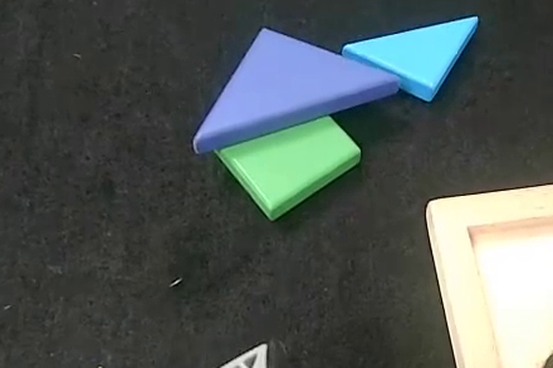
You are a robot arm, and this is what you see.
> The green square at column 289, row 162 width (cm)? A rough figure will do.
approximately 2 cm
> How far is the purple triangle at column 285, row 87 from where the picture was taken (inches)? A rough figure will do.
approximately 7 in
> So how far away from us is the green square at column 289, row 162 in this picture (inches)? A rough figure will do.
approximately 7 in
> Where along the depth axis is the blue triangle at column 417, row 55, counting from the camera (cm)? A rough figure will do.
approximately 18 cm
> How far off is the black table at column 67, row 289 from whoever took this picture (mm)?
approximately 171 mm
